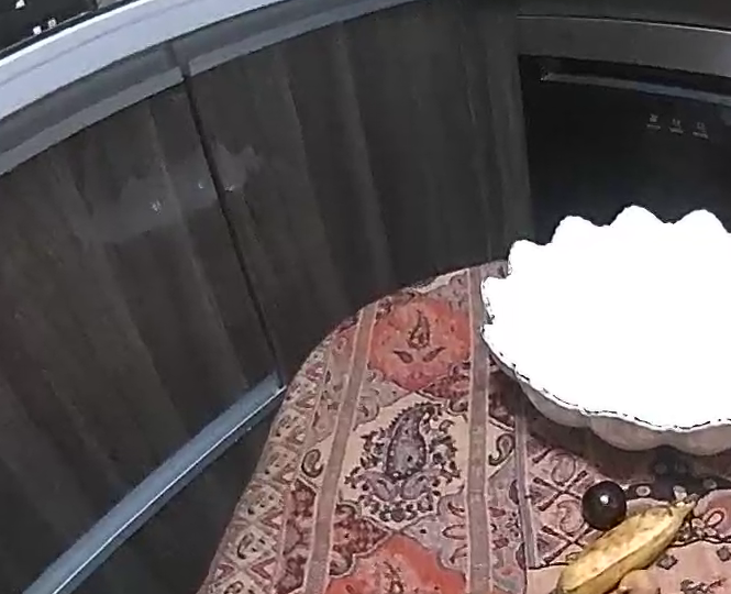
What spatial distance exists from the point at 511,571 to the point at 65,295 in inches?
15.63

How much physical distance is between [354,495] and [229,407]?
0.801 ft

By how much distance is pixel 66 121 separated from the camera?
477 millimetres

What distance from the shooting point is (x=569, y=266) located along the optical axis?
57.1 centimetres

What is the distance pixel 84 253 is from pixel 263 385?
24.8cm

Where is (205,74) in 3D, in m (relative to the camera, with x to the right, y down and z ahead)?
(-0.142, -0.196, 0.555)

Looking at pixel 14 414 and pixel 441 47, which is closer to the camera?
pixel 14 414

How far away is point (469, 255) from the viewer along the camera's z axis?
88.4 centimetres

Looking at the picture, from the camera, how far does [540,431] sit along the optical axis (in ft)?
1.53

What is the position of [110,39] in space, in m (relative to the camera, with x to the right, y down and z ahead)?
(-0.197, -0.203, 0.465)

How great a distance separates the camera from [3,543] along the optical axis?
1.628 ft

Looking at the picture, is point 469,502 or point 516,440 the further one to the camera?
point 516,440

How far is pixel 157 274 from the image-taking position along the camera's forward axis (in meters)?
0.57

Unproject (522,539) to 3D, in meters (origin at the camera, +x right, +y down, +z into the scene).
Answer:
(0.096, 0.149, 0.390)

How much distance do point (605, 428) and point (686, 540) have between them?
0.09 meters

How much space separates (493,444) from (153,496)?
33.7 cm

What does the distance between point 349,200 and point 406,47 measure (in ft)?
0.60

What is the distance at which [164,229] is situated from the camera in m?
0.57

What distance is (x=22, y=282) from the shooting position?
48.0cm

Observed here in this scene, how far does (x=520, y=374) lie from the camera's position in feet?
1.41

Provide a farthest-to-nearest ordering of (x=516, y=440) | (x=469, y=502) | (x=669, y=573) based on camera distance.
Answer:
(x=516, y=440) → (x=469, y=502) → (x=669, y=573)

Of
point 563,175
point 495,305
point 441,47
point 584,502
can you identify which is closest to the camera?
point 584,502
